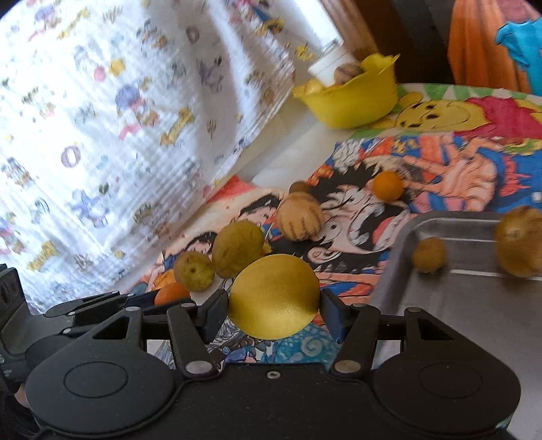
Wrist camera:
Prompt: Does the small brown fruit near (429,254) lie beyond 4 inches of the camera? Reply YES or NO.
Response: YES

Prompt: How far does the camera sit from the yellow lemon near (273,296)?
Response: 5.0 inches

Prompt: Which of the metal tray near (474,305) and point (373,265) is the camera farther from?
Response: point (373,265)

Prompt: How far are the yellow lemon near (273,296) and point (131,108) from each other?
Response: 13.6 inches

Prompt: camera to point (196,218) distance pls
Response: 17.6 inches

